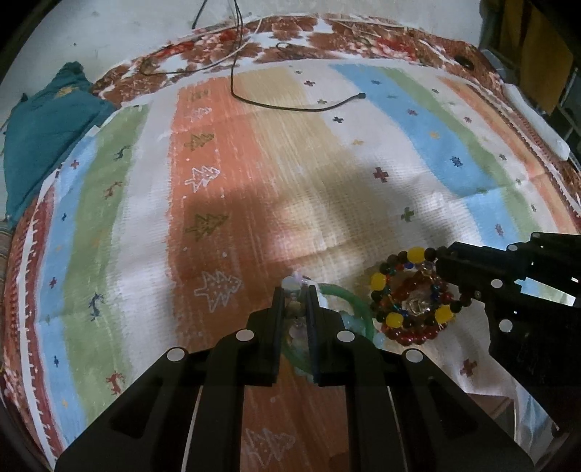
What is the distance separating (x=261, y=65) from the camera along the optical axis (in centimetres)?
36.8

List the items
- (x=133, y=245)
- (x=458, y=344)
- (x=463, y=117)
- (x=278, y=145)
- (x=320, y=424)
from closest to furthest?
(x=320, y=424) < (x=458, y=344) < (x=133, y=245) < (x=278, y=145) < (x=463, y=117)

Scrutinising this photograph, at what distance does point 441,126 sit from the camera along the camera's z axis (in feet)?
0.940

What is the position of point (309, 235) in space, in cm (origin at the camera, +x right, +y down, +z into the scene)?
(1.3, -0.4, 19.9)

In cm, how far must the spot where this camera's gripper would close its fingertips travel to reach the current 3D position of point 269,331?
4.8

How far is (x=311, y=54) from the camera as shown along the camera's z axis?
0.405 meters

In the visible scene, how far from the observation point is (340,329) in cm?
8.5

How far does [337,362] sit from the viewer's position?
2.66 inches

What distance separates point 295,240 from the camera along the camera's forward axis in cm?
19.6

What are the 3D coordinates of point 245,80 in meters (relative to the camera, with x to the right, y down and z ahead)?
(-0.090, -0.296, 0.331)

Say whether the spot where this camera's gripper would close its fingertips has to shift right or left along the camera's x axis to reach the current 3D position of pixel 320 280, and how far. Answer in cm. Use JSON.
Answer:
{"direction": "right", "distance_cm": 2.2}

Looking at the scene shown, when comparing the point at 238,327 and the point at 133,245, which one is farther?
the point at 133,245

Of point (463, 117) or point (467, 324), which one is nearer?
point (467, 324)

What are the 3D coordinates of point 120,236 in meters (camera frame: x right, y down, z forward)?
(-0.190, -0.003, 0.191)

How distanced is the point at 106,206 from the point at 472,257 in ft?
1.230

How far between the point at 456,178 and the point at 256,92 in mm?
329

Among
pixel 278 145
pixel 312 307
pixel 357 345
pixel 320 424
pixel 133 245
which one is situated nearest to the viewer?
pixel 357 345

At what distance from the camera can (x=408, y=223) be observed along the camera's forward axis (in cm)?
20.2

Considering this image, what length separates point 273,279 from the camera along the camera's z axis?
18.2 cm

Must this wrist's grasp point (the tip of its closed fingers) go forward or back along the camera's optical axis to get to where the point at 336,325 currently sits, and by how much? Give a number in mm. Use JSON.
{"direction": "back", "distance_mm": 43}

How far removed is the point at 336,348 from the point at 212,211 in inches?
7.03

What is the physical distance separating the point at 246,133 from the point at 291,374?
0.271 m

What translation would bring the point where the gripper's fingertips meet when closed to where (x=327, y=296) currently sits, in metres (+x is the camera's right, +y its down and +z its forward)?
(0.028, 0.012, 0.047)

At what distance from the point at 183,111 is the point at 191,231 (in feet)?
0.776

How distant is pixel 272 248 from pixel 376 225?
0.327ft

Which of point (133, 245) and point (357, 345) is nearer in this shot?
point (357, 345)

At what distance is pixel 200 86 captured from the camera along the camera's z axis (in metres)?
0.326
